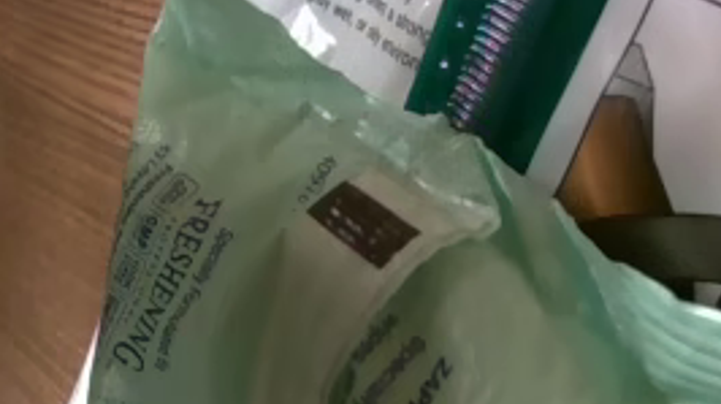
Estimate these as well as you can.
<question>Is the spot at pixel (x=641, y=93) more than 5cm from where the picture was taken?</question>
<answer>yes</answer>
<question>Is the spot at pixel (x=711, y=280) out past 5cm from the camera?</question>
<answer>yes</answer>
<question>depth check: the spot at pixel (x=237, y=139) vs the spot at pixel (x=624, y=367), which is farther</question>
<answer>the spot at pixel (x=237, y=139)</answer>
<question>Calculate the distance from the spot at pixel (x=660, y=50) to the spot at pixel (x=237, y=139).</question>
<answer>4.5cm</answer>
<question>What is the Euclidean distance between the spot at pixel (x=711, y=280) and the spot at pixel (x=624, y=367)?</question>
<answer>1.5cm</answer>
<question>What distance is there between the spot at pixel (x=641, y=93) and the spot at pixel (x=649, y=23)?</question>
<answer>0.7cm</answer>
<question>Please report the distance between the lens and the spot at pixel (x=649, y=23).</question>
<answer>9.2cm</answer>
